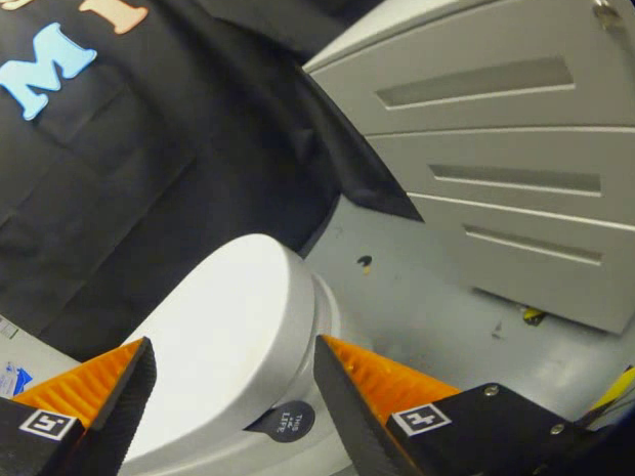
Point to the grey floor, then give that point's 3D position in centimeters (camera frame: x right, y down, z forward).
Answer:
(424, 302), at (27.7, 19.0, 79.3)

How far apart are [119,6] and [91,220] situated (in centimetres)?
100.8

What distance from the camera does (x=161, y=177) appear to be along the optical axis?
3.493 ft

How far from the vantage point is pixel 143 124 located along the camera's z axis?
0.995 meters

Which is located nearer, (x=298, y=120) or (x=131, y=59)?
(x=131, y=59)

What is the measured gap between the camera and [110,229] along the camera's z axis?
39.18 inches

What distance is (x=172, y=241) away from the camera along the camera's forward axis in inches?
44.37

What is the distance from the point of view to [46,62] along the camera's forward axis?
2.392 feet

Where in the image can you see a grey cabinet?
(516, 138)

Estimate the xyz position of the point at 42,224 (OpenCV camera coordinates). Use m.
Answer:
(-0.937, -0.018, 0.852)

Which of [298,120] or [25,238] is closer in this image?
[25,238]

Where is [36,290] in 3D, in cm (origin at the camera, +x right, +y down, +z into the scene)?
(-98.8, 27.1, 86.5)

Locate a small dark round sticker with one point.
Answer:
(288,422)

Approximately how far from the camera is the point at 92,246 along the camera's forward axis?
97.0 cm

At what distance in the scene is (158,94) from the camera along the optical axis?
0.982 meters

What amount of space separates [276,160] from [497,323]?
1.057 m

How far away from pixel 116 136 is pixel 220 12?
2.051ft

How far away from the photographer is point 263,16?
2.525ft

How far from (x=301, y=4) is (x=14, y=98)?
3.558 feet
